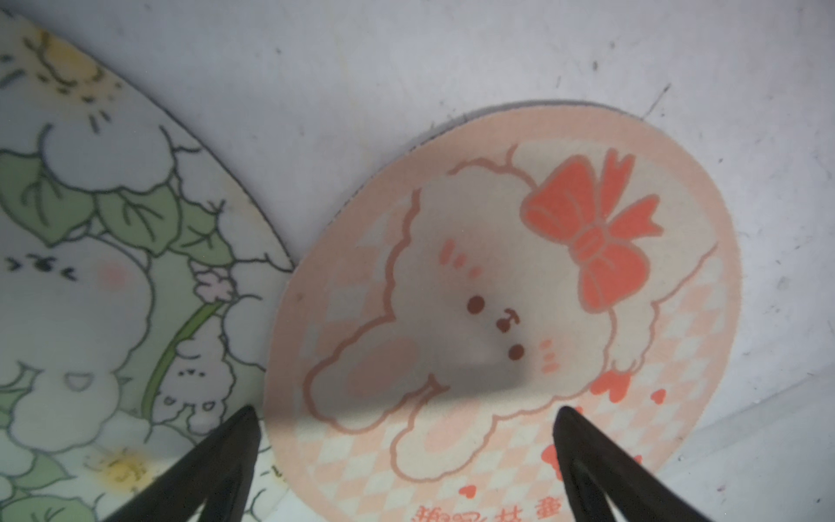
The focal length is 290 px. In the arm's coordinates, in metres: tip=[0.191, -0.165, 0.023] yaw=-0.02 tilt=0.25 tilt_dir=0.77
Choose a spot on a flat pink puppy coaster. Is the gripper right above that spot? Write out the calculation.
Flat pink puppy coaster: pixel (496, 293)
Where the gripper would land: (409, 406)
Offset right in the image ≈ 0.028 m
Offset up in the image ≈ 0.038 m
Image right, in the arm's axes = (cos(yaw), sin(yaw)) = (cos(-0.02), sin(-0.02)) = (1.000, -0.020)
Image up, in the arm's axes = (-sin(yaw), cos(yaw)) = (0.020, 1.000)
Move = offset right · image right + offset up · image up = 0.028 · (1.000, -0.020) + 0.038 · (0.020, 1.000) = (0.029, 0.037) m
Target = tip + move = (0.191, -0.165) + (0.029, 0.037) = (0.220, -0.128) m
Distance to move = √(0.029² + 0.037²) = 0.047 m
Lined up (within 0.02 m)? 0.047 ≥ 0.02, so no
